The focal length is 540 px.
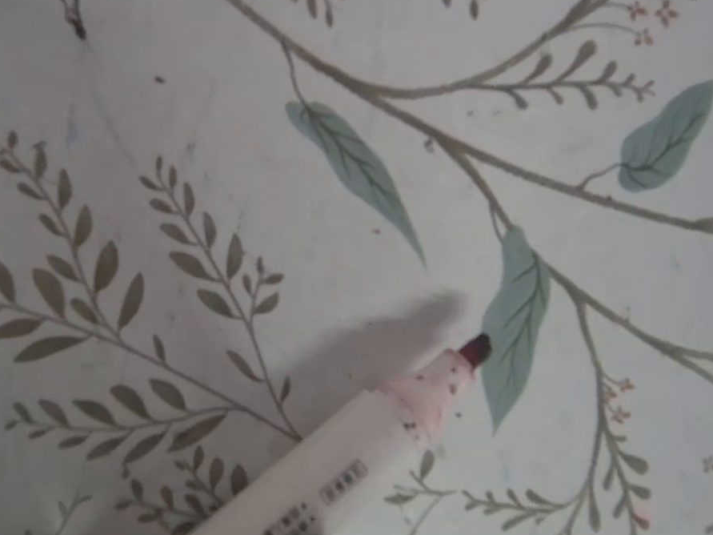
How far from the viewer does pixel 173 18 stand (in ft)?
0.30

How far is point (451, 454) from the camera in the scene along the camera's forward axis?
12.8 centimetres

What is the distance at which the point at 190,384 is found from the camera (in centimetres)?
9.9

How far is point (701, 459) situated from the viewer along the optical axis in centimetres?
16.1

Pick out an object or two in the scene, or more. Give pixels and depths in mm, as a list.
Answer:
- white pen (257, 521): 91 mm

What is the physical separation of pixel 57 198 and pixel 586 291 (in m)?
0.12

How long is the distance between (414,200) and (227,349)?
0.05 m

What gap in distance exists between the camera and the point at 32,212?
83 mm

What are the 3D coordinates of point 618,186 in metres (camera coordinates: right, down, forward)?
(0.054, -0.017, 0.141)

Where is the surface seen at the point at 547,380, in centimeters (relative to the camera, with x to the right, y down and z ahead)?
(3.9, 2.4, 13.8)

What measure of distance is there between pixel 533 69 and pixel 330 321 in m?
0.07

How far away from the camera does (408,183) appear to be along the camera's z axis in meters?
0.12

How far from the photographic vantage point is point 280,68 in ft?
0.34

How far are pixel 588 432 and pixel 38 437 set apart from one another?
0.12 meters

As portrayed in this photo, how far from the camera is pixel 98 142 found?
0.09 meters

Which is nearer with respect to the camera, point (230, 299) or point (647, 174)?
point (230, 299)

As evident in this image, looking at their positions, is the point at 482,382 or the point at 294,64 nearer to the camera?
the point at 294,64

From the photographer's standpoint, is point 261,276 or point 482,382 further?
point 482,382
